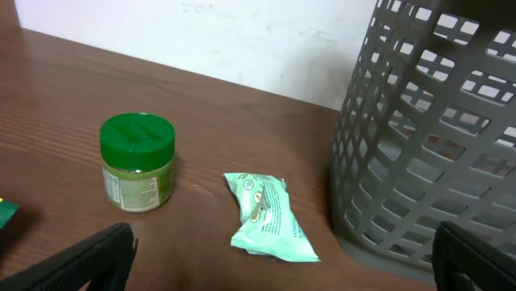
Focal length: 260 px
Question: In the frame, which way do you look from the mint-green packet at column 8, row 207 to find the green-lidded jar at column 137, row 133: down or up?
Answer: up

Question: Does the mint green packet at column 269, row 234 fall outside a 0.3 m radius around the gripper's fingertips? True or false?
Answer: false

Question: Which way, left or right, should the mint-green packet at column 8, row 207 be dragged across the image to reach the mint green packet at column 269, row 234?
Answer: right

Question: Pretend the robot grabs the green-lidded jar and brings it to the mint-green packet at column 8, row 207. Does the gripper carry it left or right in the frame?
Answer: left

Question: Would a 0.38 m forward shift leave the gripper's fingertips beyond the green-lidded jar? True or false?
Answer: true

